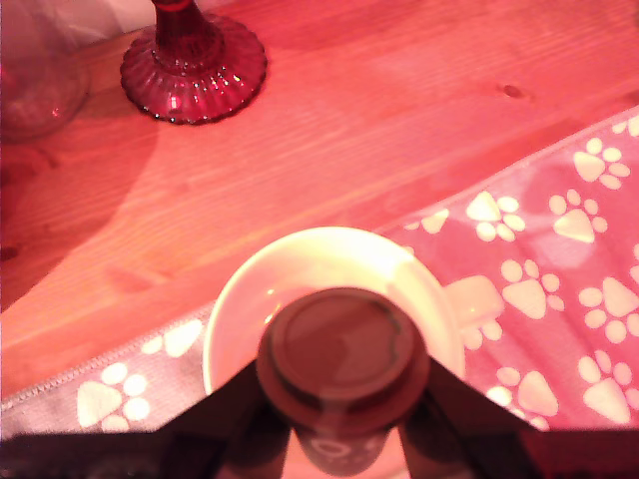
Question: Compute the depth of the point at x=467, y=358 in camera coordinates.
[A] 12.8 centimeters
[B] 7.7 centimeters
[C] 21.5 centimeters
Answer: [C] 21.5 centimeters

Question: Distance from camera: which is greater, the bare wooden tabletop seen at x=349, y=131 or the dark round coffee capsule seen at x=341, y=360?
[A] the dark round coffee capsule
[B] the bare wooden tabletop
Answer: [B] the bare wooden tabletop

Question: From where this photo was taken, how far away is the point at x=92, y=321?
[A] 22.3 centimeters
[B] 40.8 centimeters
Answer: [A] 22.3 centimeters

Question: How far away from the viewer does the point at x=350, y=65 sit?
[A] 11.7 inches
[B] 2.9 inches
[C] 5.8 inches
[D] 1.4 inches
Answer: [A] 11.7 inches

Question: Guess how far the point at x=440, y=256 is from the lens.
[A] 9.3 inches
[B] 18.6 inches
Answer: [A] 9.3 inches

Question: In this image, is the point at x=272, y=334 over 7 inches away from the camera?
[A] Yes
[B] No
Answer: [B] No

